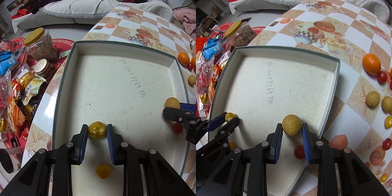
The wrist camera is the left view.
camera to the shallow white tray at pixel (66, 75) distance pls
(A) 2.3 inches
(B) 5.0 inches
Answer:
B
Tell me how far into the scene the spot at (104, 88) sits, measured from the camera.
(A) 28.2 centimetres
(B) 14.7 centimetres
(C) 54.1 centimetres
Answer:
B
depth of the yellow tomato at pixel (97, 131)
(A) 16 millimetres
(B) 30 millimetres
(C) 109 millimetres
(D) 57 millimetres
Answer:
C
